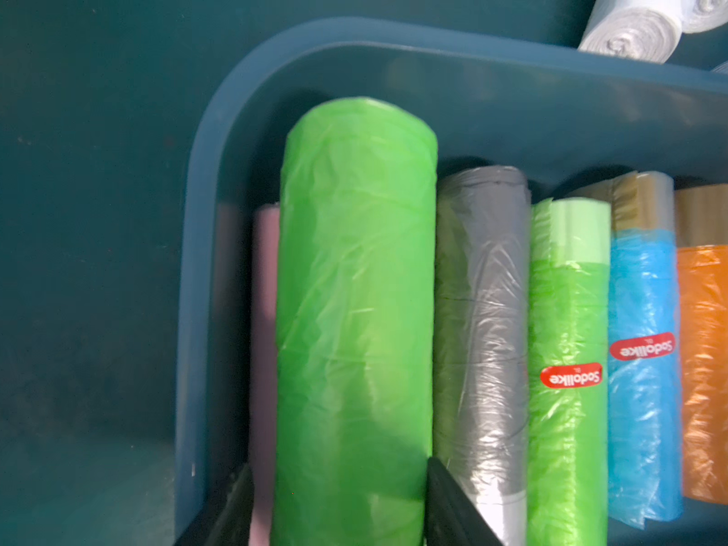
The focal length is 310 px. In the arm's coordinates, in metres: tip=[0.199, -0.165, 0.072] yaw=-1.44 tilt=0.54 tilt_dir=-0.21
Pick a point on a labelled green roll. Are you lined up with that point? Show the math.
Labelled green roll: at (568, 331)
Spot straight below the gripper: (332, 468)
Error right in the picture ≈ 0.105 m
Error up in the picture ≈ 0.037 m
Picture right, in the arm's axes = (cos(yaw), sin(yaw)) = (cos(-1.44), sin(-1.44)) = (0.130, -0.991)
Picture up, in the arm's axes = (-sin(yaw), cos(yaw)) = (0.991, 0.130)
Move = error right * picture right + error up * picture up = 0.105 * (0.130, -0.991) + 0.037 * (0.991, 0.130) = (0.050, -0.099) m
New position = tip + move = (0.199, -0.165) + (0.050, -0.099) = (0.249, -0.264) m
Length of the move = sqrt(0.050^2 + (-0.099)^2) = 0.111 m
Lined up (within 0.02 m)? 0.111 >= 0.02, so no
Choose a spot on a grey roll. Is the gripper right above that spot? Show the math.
Grey roll: at (482, 308)
Spot straight below the gripper: (332, 468)
Error right in the picture ≈ 0.065 m
Error up in the picture ≈ 0.046 m
Picture right, in the arm's axes = (cos(yaw), sin(yaw)) = (cos(-1.44), sin(-1.44)) = (0.130, -0.991)
Picture up, in the arm's axes = (-sin(yaw), cos(yaw)) = (0.991, 0.130)
Move = error right * picture right + error up * picture up = 0.065 * (0.130, -0.991) + 0.046 * (0.991, 0.130) = (0.054, -0.058) m
New position = tip + move = (0.199, -0.165) + (0.054, -0.058) = (0.253, -0.223) m
Length of the move = sqrt(0.054^2 + (-0.058)^2) = 0.079 m
Lined up (within 0.02 m)? 0.079 >= 0.02, so no
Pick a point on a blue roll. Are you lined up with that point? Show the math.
Blue roll: at (643, 378)
Spot straight below the gripper: (332, 468)
Error right in the picture ≈ 0.144 m
Error up in the picture ≈ 0.016 m
Picture right, in the arm's axes = (cos(yaw), sin(yaw)) = (cos(-1.44), sin(-1.44)) = (0.130, -0.991)
Picture up, in the arm's axes = (-sin(yaw), cos(yaw)) = (0.991, 0.130)
Move = error right * picture right + error up * picture up = 0.144 * (0.130, -0.991) + 0.016 * (0.991, 0.130) = (0.035, -0.141) m
New position = tip + move = (0.199, -0.165) + (0.035, -0.141) = (0.234, -0.306) m
Length of the move = sqrt(0.035^2 + (-0.141)^2) = 0.145 m
Lined up (within 0.02 m)? 0.145 >= 0.02, so no
